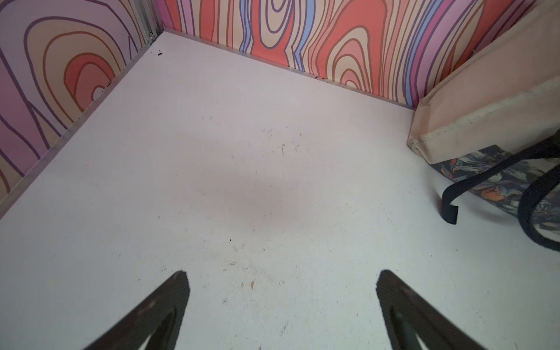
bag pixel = (485,99)
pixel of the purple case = Purple case not found
